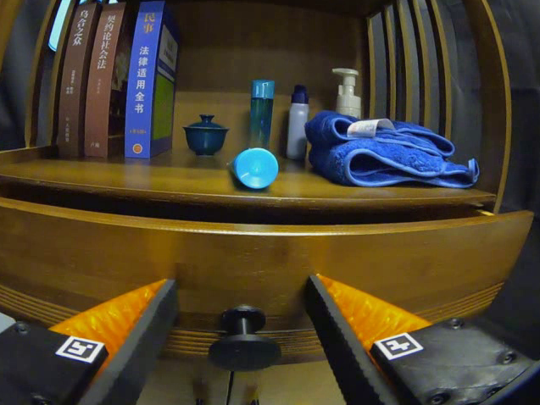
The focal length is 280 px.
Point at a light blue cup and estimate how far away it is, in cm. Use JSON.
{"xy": [255, 168], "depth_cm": 21.8}
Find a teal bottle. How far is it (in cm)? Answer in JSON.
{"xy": [262, 111], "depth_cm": 42.8}
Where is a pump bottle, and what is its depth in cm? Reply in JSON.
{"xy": [345, 93], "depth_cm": 43.6}
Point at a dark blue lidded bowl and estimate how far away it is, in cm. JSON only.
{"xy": [205, 135], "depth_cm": 40.6}
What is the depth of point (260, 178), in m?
0.217
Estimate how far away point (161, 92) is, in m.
0.399
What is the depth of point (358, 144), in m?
0.239
